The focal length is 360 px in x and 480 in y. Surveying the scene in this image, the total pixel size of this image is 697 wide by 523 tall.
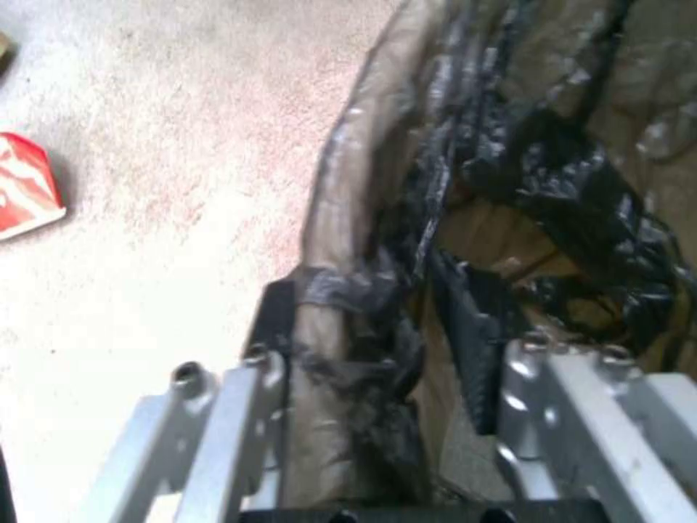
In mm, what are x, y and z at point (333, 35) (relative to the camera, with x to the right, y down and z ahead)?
(-16, -219, 445)

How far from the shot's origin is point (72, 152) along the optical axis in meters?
0.43

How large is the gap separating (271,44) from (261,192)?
166 mm

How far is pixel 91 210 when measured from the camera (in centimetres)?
40.3

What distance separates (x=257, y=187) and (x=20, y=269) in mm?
267

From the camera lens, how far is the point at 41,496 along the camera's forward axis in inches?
12.27

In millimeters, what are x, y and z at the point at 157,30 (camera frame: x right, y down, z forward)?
(-258, -245, 484)

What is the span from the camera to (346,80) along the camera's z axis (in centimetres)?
42.5

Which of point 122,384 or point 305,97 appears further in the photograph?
point 305,97

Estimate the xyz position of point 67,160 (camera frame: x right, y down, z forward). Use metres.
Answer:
(-0.338, -0.099, 0.430)

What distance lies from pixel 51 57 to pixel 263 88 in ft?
1.04

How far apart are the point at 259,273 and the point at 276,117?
14.7 cm

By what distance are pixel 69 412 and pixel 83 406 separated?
0.046 ft

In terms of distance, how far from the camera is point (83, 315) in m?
0.36

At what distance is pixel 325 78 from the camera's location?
42.7 cm

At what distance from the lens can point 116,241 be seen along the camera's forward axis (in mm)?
386

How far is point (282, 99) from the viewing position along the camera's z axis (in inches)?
16.64

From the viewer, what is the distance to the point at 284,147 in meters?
0.40

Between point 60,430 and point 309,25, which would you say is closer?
point 60,430

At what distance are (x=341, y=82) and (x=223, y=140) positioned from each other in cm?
14.7
